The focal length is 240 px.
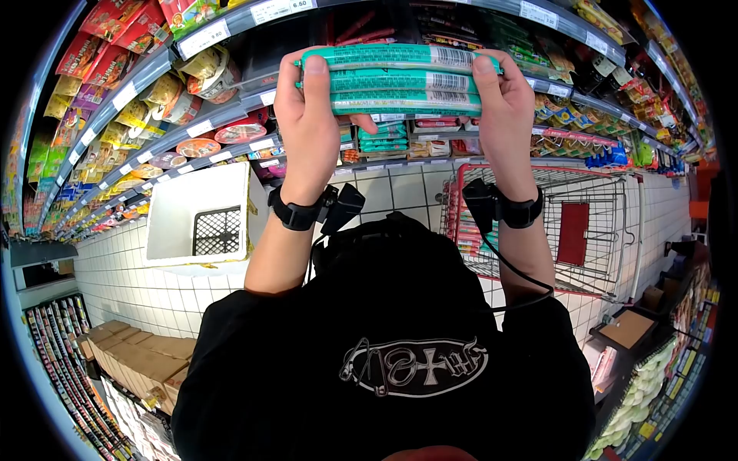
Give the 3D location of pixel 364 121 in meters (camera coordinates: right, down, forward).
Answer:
(0.000, -0.099, 0.202)

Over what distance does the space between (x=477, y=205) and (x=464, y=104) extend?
0.118 m

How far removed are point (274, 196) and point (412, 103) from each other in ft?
0.553

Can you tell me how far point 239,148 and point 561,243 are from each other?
4.632ft

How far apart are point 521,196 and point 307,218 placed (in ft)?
0.761

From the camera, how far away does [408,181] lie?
1.447 metres

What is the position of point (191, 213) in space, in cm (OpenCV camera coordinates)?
(-109.7, -10.4, 121.6)

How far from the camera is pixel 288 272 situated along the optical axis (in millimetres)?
289

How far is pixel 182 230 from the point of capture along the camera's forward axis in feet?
3.926

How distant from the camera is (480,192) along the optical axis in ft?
0.781

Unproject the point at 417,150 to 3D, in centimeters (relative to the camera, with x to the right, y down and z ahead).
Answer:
(28.8, -43.4, 123.3)

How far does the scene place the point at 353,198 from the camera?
0.856 ft

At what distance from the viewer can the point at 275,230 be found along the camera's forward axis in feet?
0.869

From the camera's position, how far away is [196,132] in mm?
543

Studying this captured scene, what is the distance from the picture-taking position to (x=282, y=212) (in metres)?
0.240

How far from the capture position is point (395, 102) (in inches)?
7.17

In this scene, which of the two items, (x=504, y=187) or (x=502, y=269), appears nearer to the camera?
(x=504, y=187)

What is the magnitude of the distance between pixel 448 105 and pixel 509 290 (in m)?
0.286

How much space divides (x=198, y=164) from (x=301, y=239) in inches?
35.56
